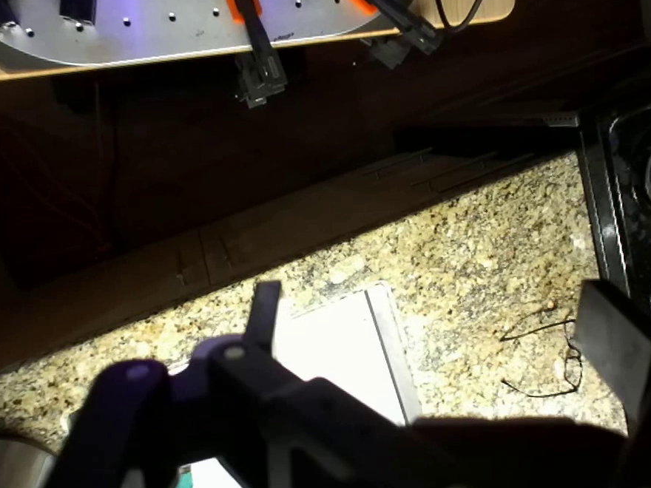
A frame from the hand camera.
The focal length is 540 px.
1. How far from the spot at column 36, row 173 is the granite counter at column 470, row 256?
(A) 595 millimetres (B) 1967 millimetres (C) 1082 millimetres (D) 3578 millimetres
C
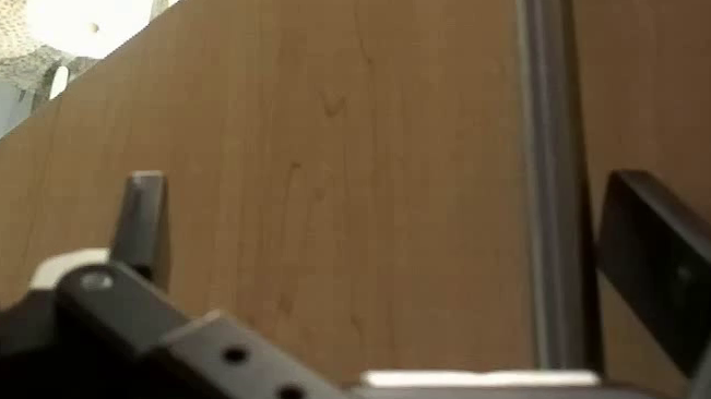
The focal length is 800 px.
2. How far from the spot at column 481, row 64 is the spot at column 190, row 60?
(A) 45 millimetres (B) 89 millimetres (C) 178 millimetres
C
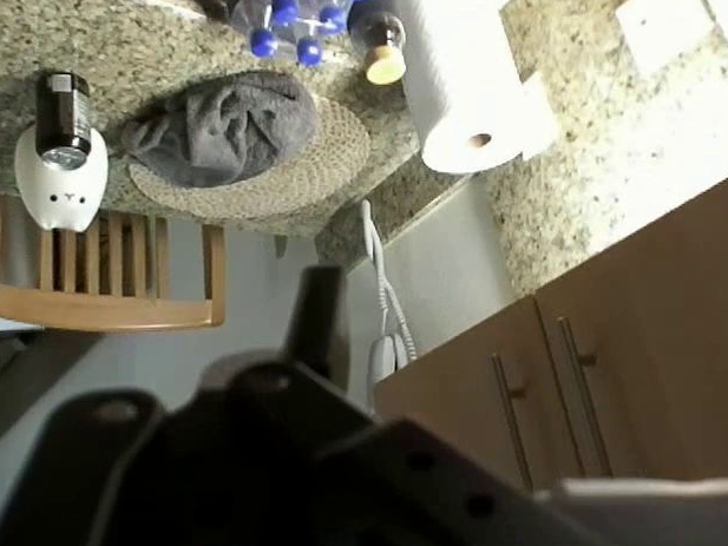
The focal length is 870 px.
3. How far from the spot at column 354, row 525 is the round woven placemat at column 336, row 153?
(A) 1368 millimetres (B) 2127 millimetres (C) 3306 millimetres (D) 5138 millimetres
A
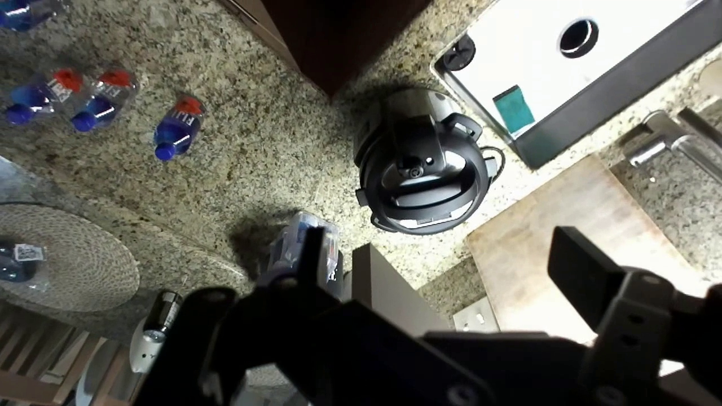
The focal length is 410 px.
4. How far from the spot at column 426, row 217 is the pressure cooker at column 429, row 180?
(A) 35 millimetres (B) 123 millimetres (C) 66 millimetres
C
